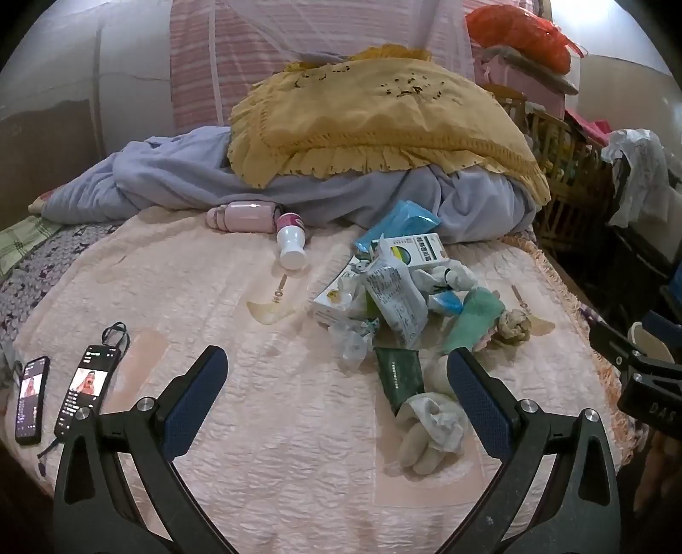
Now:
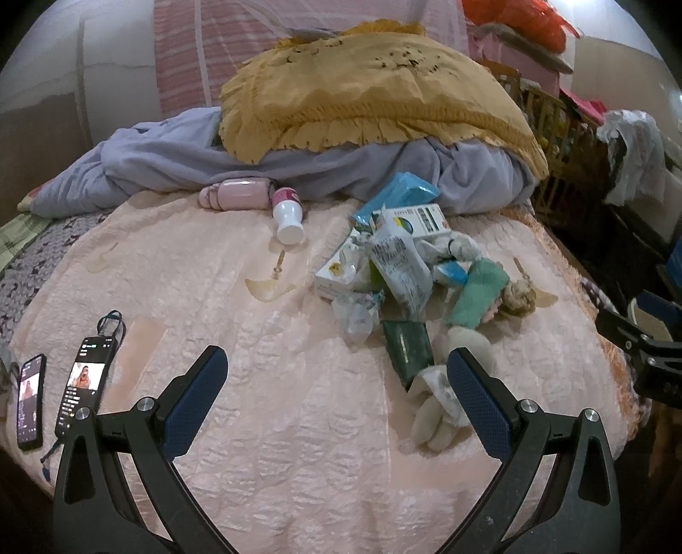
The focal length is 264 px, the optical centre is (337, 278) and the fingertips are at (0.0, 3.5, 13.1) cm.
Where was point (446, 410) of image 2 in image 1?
[432, 436]
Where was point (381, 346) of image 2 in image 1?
[374, 372]
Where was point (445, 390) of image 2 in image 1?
[432, 417]
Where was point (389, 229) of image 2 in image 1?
[385, 259]
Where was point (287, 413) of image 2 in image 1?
[281, 431]
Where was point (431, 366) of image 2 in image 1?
[420, 393]
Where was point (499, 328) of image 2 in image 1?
[493, 357]
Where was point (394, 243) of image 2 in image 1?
[389, 274]
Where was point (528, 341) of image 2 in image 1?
[522, 370]
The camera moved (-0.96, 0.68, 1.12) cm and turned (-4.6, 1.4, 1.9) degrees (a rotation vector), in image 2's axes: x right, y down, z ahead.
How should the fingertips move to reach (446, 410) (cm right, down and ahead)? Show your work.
Same point in image 1: (432, 436)
Lens distortion: noticeable, but triangulation still works here
Without the rotation = (432, 436) rotated by (4.6, -1.4, -1.9) degrees = (426, 404)
Disparity in x = 426 - 446 = -20 px
Pixels from centre = 426 - 337 = 89 px
Depth = (focal length · move right - pixels from centre · move ahead) / disparity = (264 · (-0.96) - 89 · 1.12) / (-20) = (-253.44 - 99.68) / (-20) = -353.12 / (-20) = 17.7 cm
Right of the camera ≈ 8.7 cm
Down from the camera ≈ 10.5 cm
Offset = (right, down, depth) - fingertips = (8.7, 10.5, 17.7) - (0.0, 3.5, 13.1) = (8.7, 7.0, 4.6) cm
Between the fingers? no
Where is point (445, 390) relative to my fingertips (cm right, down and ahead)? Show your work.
Same point in image 1: (432, 417)
Lens distortion: noticeable, but triangulation still works here
Without the rotation = (432, 417) rotated by (4.6, -1.4, -1.9) degrees = (425, 387)
Disparity in x = 425 - 445 = -20 px
Pixels from centre = 425 - 337 = 88 px
Depth = (focal length · move right - pixels from centre · move ahead) / disparity = (264 · (-0.96) - 88 · 1.12) / (-20) = (-253.44 - 98.56) / (-20) = -352 / (-20) = 17.6 cm
Right of the camera ≈ 8.3 cm
Down from the camera ≈ 8.6 cm
Offset = (right, down, depth) - fingertips = (8.3, 8.6, 17.6) - (0.0, 3.5, 13.1) = (8.3, 5.1, 4.5) cm
Between the fingers? no
